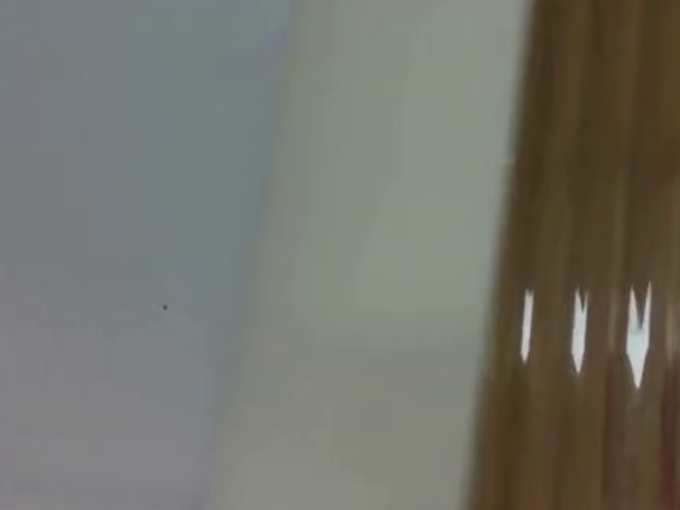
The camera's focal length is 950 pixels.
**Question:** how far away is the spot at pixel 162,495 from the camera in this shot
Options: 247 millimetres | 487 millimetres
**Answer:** 487 millimetres

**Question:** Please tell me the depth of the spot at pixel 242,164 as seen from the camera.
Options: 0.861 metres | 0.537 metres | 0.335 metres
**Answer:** 0.537 metres

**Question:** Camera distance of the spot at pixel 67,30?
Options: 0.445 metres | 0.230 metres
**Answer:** 0.445 metres

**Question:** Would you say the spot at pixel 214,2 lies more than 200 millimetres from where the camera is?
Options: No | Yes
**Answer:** Yes

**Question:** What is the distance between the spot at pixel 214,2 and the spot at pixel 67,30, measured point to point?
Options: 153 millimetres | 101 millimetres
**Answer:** 101 millimetres

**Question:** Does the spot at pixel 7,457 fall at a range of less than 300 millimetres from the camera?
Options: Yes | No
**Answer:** No

